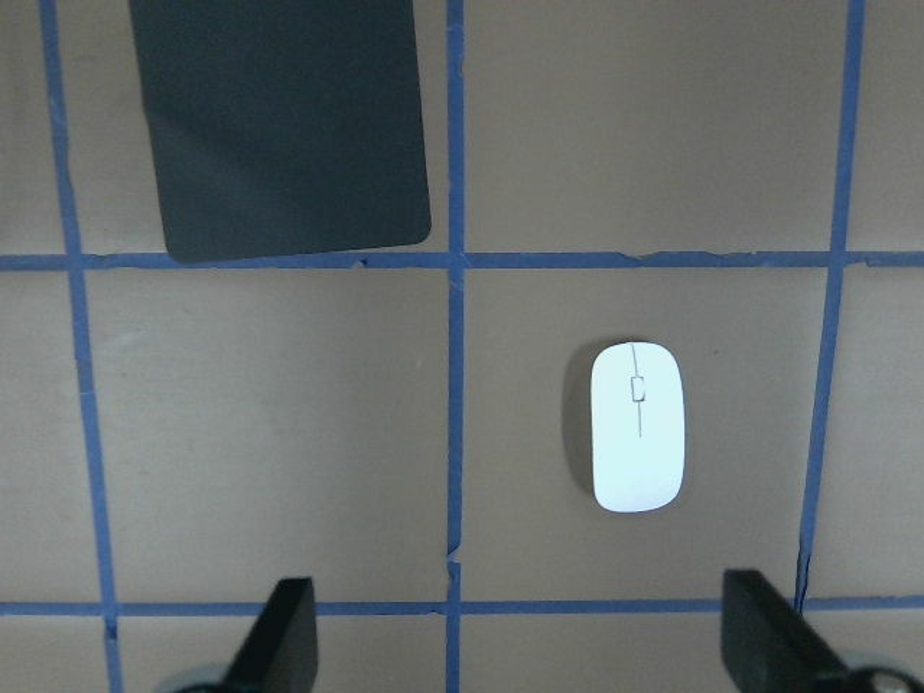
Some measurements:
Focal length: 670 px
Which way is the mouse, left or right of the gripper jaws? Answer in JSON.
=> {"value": "right"}
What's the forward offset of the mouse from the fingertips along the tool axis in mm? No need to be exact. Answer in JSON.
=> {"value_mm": 255}
